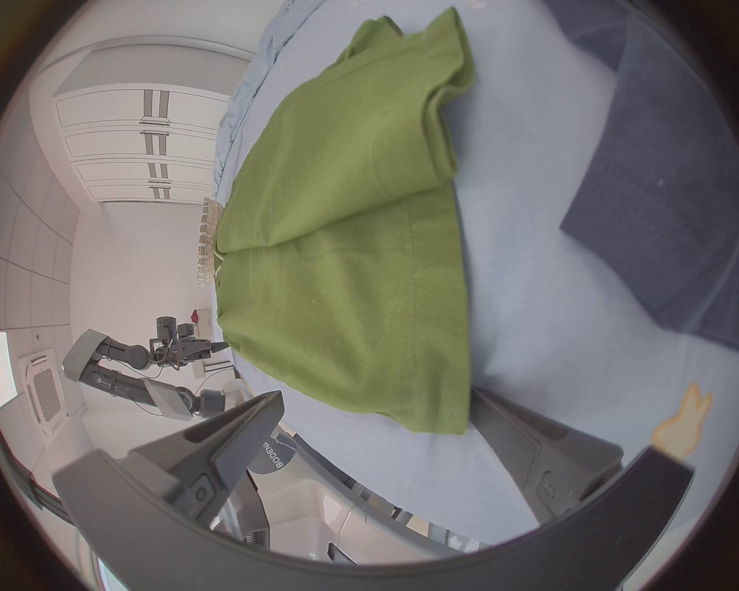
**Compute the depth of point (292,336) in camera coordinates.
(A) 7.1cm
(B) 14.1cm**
B

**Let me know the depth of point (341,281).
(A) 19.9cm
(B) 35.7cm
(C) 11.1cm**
C

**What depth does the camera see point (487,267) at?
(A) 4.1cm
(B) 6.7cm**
B

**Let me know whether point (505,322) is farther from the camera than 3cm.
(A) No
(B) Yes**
B

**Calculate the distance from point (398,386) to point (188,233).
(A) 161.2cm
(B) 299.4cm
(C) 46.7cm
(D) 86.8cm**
B

